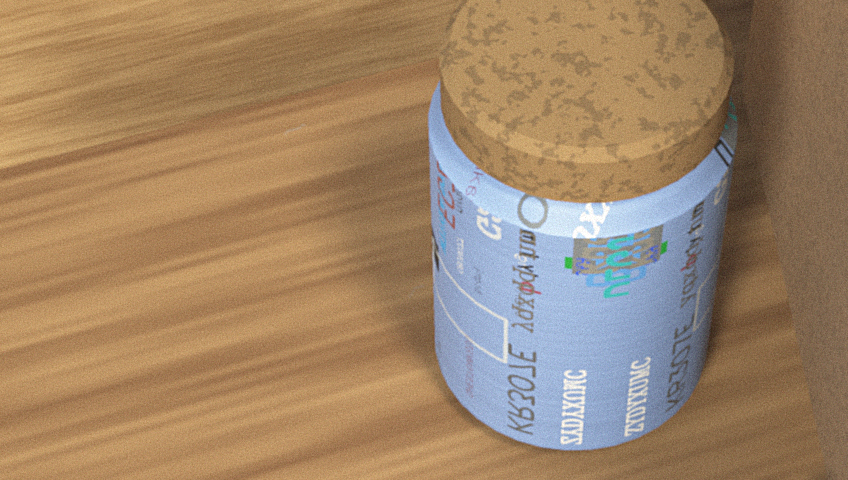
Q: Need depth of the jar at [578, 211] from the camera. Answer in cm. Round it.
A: approx. 37 cm
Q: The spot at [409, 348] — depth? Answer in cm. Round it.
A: approx. 45 cm
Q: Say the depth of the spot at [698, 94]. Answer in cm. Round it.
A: approx. 36 cm
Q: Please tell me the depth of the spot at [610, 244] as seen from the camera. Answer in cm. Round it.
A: approx. 37 cm
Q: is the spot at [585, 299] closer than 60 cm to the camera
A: yes
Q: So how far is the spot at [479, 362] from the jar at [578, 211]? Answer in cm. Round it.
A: approx. 6 cm
